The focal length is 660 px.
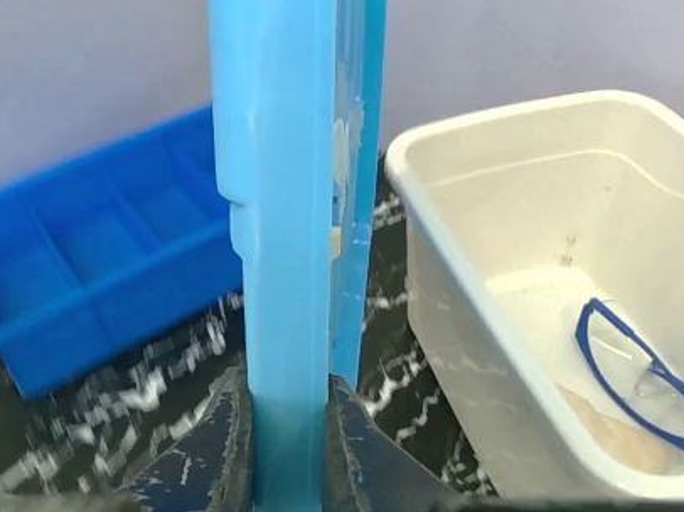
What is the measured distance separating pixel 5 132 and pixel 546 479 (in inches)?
23.38

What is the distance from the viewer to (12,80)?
64.3 centimetres

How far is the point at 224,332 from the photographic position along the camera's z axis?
606 mm

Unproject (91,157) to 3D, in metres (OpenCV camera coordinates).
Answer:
(-0.256, -0.100, 0.669)

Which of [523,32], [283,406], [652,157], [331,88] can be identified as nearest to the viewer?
[331,88]

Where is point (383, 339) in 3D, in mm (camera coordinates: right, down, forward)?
(37, 76, 599)

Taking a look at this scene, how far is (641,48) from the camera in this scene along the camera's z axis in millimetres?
560

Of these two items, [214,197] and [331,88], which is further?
[214,197]

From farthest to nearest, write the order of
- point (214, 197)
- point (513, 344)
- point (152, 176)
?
point (152, 176) > point (214, 197) > point (513, 344)

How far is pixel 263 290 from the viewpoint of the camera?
108mm

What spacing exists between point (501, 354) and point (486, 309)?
0.03 metres

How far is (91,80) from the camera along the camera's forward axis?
712mm

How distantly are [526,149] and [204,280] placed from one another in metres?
0.30

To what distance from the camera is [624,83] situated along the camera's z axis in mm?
583

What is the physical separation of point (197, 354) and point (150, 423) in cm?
7.9

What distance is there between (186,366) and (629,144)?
0.42m

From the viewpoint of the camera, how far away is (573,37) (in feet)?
1.94

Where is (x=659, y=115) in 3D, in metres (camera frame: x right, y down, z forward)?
(0.244, -0.108, 0.532)

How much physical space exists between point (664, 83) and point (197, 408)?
0.47 m

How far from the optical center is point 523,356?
0.36m

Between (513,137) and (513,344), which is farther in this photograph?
(513,137)

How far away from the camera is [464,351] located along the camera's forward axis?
1.508ft

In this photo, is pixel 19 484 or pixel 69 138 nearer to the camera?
pixel 19 484
